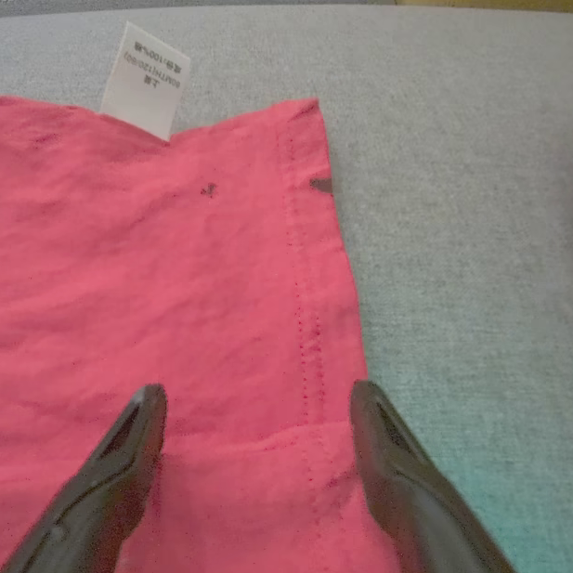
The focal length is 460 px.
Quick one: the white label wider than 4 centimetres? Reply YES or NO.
NO
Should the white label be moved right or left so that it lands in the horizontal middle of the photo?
right
